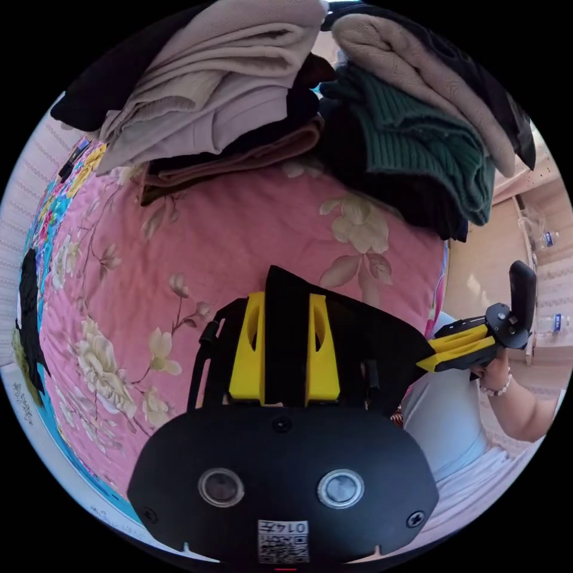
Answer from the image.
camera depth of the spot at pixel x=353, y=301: 199 mm
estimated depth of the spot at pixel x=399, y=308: 211 mm
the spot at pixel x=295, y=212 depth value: 208 mm
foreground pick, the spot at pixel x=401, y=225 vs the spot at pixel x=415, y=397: the spot at pixel x=401, y=225
